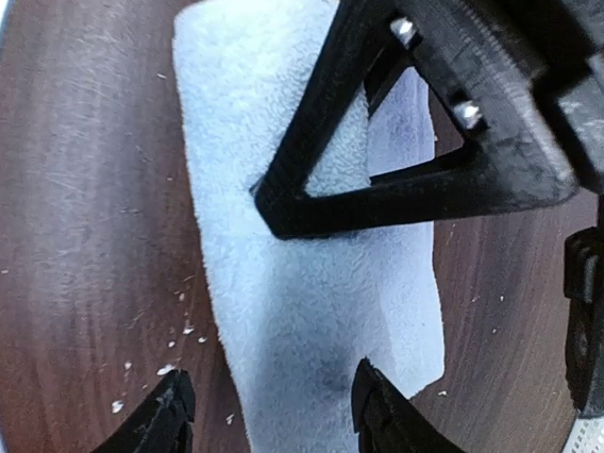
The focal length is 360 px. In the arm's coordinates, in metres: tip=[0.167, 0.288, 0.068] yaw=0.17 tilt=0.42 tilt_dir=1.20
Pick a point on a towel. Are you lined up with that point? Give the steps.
Towel: pixel (302, 308)
Where the gripper would land: (265, 367)
Offset right in the picture ~ 0.011 m
Offset up in the picture ~ 0.020 m
Picture right, in the arm's axes = (cos(yaw), sin(yaw)) = (cos(0.17), sin(0.17)) = (0.986, 0.169)
Picture up, in the arm's axes = (-sin(yaw), cos(yaw)) = (-0.169, 0.986)
Move = offset right * picture right + offset up * picture up = 0.011 * (0.986, 0.169) + 0.020 * (-0.169, 0.986) = (0.007, 0.022) m
New position = tip + move = (0.167, 0.288) + (0.007, 0.022) = (0.174, 0.310) m
Length of the move = sqrt(0.007**2 + 0.022**2) = 0.023 m
Lined up (within 0.02 m)? 0.023 >= 0.02, so no
